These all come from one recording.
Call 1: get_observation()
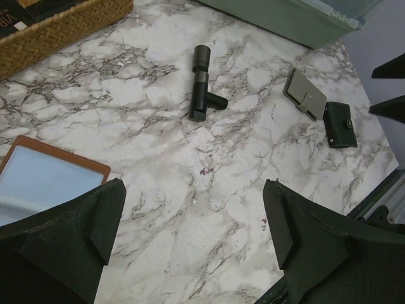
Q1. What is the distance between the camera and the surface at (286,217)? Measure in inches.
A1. 4.5 inches.

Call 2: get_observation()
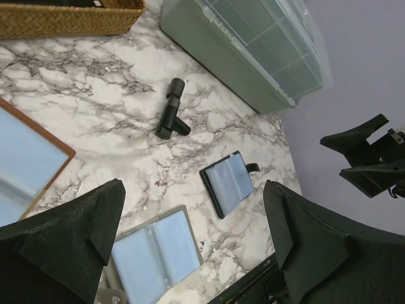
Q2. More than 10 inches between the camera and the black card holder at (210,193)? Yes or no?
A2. Yes.

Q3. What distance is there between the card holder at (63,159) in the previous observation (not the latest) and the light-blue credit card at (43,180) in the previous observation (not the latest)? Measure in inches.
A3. 1.2 inches.

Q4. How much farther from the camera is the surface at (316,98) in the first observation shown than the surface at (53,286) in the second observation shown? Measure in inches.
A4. 17.9 inches.

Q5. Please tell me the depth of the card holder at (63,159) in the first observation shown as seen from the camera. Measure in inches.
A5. 11.0 inches.

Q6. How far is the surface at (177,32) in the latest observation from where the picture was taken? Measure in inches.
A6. 19.8 inches.

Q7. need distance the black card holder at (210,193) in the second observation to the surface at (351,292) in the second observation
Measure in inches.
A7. 16.4 inches.

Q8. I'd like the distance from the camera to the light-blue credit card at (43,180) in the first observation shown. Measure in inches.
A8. 10.5 inches.

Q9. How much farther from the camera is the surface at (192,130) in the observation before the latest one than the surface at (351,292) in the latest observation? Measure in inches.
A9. 12.5 inches.

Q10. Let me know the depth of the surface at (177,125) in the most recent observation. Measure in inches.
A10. 17.5 inches.

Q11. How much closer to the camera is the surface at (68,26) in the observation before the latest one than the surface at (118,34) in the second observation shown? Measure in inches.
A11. 5.3 inches.

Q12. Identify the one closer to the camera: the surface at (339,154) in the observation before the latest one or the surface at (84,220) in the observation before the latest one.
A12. The surface at (84,220) in the observation before the latest one.

